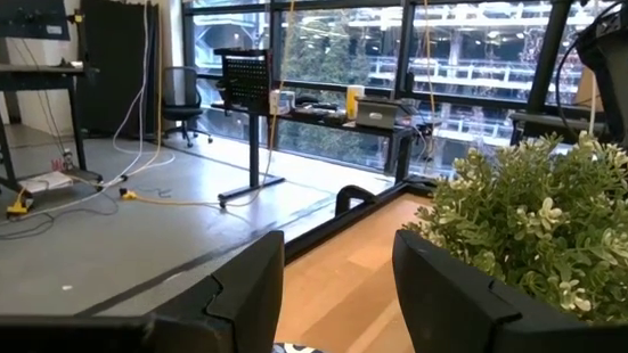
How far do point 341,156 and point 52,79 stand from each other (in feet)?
7.915

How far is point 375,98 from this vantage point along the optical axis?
2037mm

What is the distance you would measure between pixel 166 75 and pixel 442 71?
2814mm

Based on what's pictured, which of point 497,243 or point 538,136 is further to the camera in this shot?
point 538,136

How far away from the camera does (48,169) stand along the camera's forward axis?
299.6 centimetres

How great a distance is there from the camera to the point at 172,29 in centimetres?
405.0

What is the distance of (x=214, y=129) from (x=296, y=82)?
4.205ft

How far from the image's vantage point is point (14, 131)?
13.346 feet

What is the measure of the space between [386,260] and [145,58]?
162.83 inches

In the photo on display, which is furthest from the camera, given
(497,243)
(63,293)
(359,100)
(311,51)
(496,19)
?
(311,51)

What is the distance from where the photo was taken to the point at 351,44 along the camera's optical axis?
3330mm

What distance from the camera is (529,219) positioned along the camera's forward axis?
0.781 feet

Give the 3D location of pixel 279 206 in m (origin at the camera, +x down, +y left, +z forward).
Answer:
(0.228, 0.257, 2.757)

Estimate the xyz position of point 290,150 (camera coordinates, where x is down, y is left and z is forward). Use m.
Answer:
(-0.266, 0.253, 3.880)

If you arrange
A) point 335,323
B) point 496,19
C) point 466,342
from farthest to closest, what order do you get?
point 496,19
point 335,323
point 466,342

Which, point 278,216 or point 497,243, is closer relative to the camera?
point 497,243

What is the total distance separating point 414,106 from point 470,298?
7.514 feet

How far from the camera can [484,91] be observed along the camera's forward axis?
2.925 meters

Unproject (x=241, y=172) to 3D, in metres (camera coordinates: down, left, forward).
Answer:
(-0.035, 0.684, 3.450)

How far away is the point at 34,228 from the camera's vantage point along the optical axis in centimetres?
218.4

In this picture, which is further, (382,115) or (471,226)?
(382,115)

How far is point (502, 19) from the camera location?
278.6cm

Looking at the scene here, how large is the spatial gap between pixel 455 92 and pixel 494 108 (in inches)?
12.69
